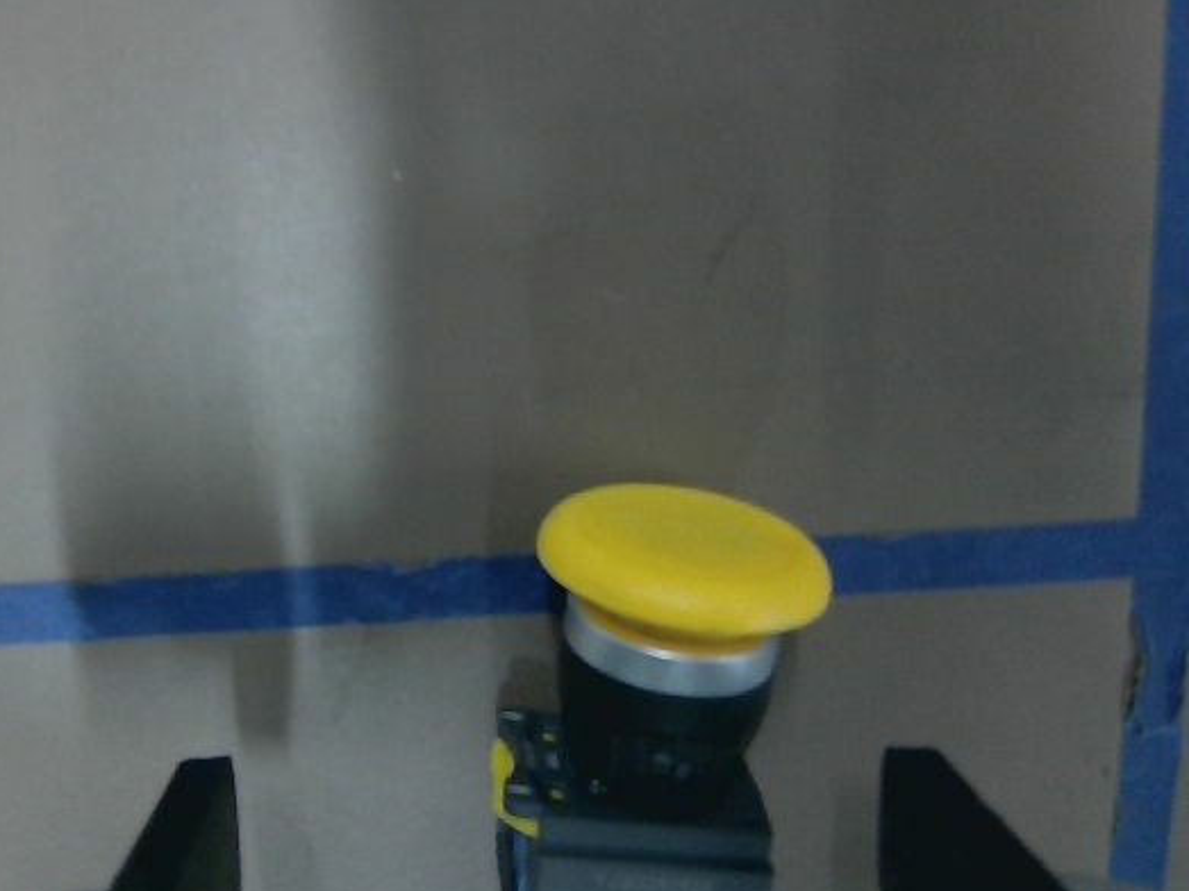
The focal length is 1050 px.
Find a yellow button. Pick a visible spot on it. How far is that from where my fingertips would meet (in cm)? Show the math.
Where the fingertips would meet: at (549, 777), depth ≈ 16.0 cm
Yellow button: at (685, 564), depth ≈ 13.6 cm
Forward = object depth − fingertip depth = 13.6 − 16.0 = -2.4 cm
Right of the fingertips ≈ 1.6 cm
Down from the fingertips ≈ -3.6 cm
Distance = √(forward² + right² + down²) = √((-2.4)² + 1.6² + (-3.6)²) = 4.6 cm
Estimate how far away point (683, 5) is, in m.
0.15
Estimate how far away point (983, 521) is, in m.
0.16
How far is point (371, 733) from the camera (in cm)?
16.8
